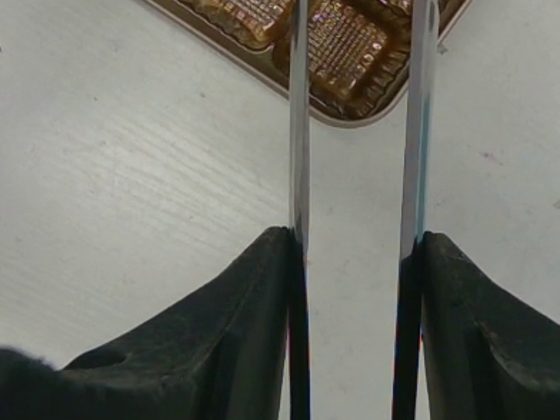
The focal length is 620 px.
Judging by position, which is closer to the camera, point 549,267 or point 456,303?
point 456,303

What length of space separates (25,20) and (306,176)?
132 mm

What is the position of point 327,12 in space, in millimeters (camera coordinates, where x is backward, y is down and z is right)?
(-252, -82, 20)

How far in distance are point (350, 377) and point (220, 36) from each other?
6.94 inches

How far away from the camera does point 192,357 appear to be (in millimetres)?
76

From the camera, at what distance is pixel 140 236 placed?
0.29 metres

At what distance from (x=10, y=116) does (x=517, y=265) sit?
0.777 ft

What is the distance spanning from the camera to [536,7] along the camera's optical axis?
0.26m

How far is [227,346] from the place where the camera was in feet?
0.26

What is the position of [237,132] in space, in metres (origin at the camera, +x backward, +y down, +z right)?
(-0.275, -0.034, -0.017)

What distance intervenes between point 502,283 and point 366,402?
0.292 feet

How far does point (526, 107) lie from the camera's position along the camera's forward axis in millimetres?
268

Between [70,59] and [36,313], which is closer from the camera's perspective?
[70,59]

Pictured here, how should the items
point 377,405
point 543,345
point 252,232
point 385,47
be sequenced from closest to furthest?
point 543,345, point 385,47, point 252,232, point 377,405

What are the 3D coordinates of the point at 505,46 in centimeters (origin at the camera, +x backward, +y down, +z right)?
(-26.1, -7.3, 10.0)

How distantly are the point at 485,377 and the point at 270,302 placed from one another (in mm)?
48

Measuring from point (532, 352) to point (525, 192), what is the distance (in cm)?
22.5

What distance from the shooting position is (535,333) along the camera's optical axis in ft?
0.26

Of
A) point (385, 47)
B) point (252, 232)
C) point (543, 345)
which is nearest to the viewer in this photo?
point (543, 345)

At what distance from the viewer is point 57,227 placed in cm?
28.8

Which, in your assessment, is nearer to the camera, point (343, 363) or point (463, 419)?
point (463, 419)

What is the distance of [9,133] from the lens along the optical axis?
0.28 m

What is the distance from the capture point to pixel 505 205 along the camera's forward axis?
0.923ft
